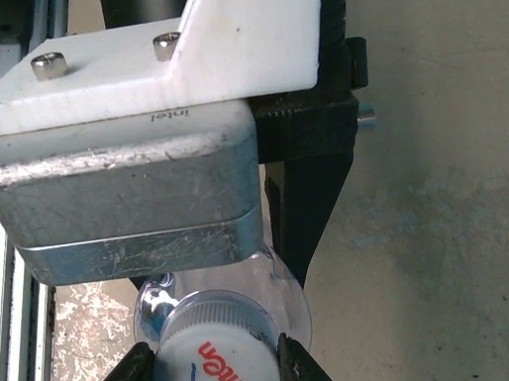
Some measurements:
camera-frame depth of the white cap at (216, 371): 9 cm
